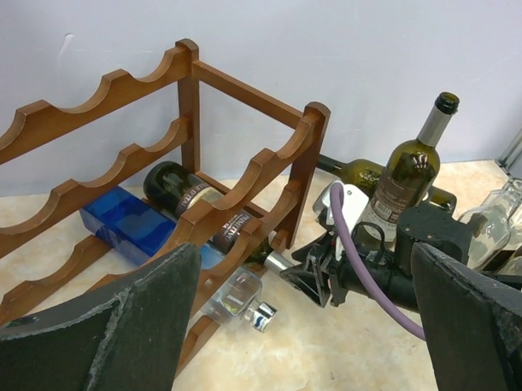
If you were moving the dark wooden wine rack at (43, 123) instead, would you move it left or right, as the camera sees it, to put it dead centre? right
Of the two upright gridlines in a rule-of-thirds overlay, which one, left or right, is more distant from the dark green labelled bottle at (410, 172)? left
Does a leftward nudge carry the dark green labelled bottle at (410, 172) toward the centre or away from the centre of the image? toward the centre
